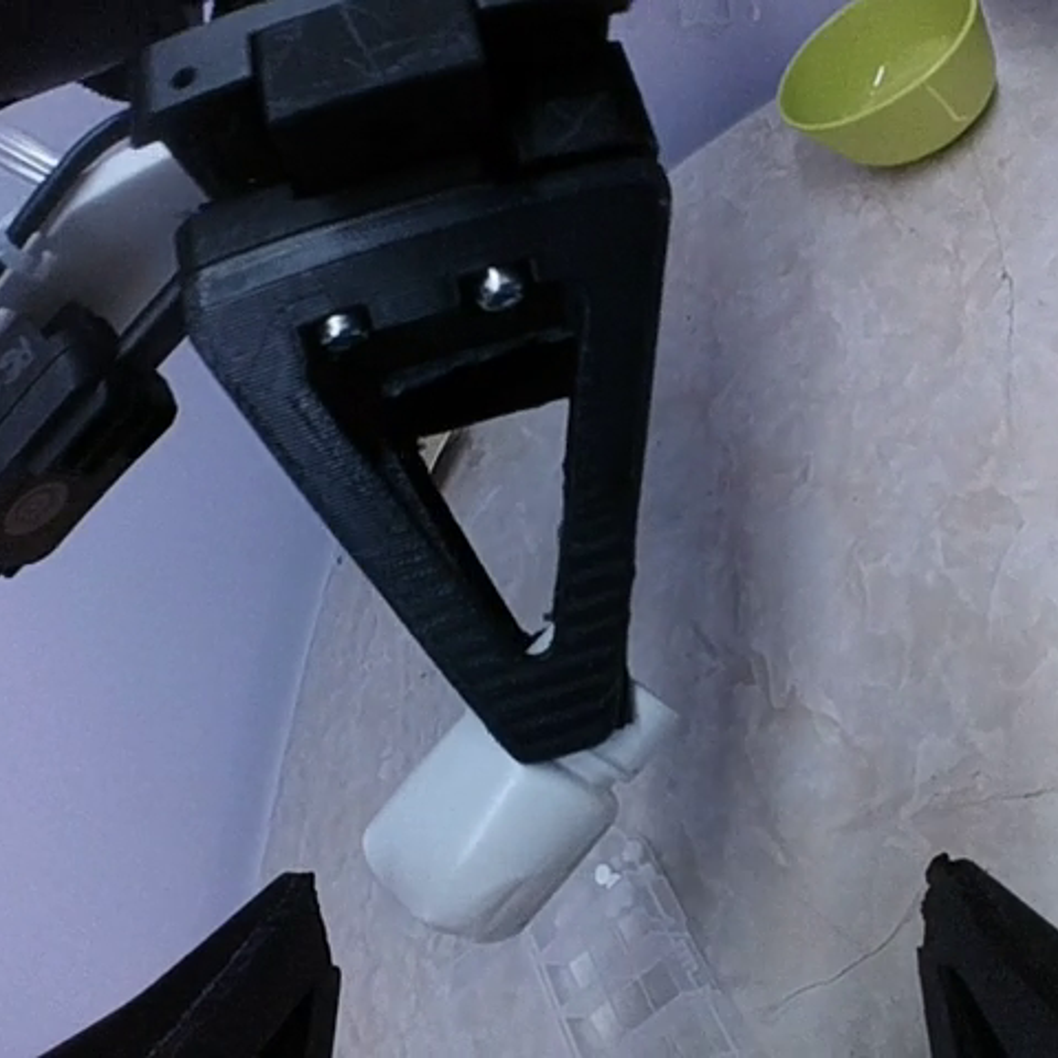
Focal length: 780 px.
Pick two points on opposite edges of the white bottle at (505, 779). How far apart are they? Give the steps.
Actual size ≈ 2.8 cm
Edges: (448, 731), (587, 850)
Apparent size = √((587 − 448)² + (850 − 731)²) = 183 px
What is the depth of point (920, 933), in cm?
19.0
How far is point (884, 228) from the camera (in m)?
0.319
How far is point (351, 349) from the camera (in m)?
0.093
